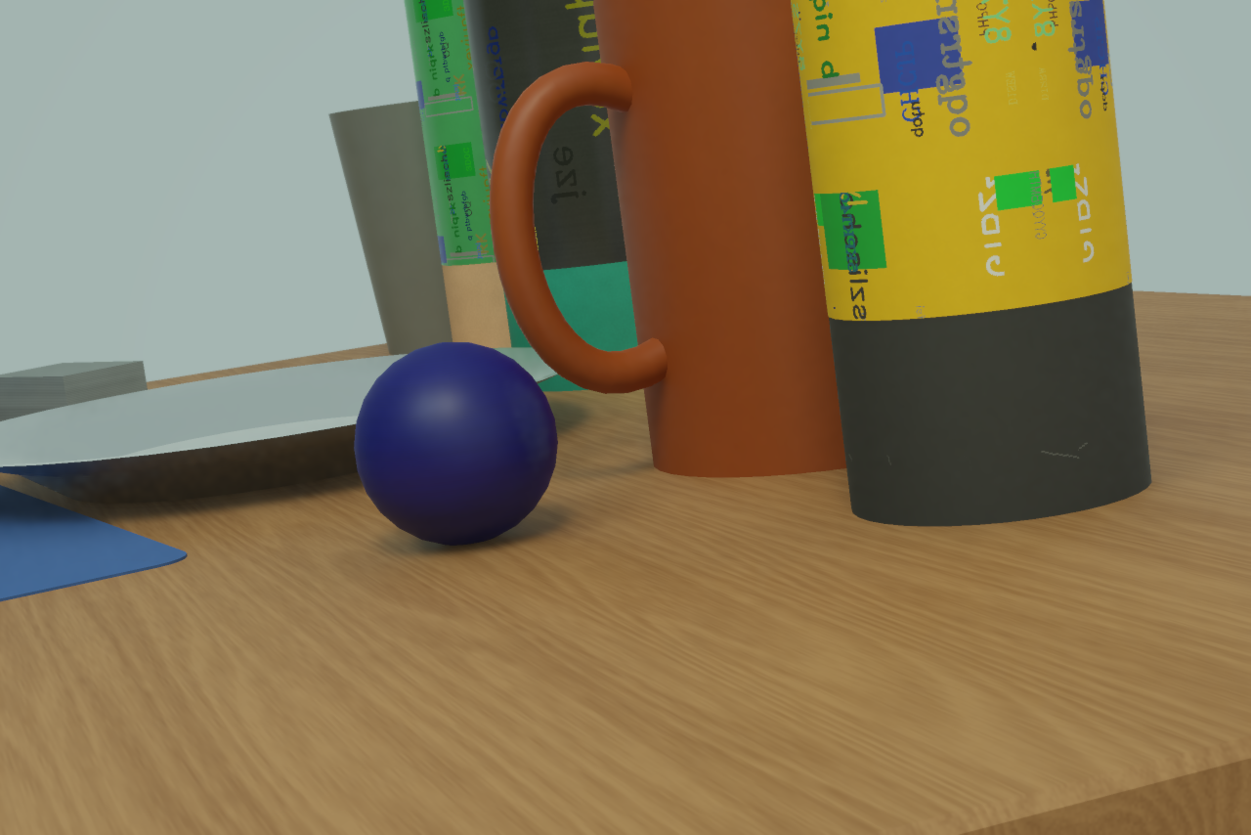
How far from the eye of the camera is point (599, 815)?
267 mm

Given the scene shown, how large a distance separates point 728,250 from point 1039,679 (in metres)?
0.20

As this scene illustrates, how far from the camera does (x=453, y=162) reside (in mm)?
793

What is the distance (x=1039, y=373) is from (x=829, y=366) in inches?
3.51

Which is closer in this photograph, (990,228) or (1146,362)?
(990,228)

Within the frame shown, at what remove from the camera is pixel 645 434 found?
588 millimetres

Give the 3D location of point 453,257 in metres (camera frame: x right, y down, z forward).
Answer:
(-0.063, -0.059, 0.804)

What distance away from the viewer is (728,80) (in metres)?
0.48

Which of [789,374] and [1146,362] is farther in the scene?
[1146,362]

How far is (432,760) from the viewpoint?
0.987 ft

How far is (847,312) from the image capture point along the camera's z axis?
0.42m

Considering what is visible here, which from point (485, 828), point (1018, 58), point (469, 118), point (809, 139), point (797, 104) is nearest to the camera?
point (485, 828)

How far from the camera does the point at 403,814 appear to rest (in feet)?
0.91

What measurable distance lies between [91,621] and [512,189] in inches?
5.32

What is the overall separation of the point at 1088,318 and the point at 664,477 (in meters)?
0.13

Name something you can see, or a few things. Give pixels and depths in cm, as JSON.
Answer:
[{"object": "ball", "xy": [455, 443], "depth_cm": 43.7}]

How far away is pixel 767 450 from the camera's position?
1.623 ft

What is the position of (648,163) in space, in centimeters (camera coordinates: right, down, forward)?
(0.5, -5.8, 50.0)
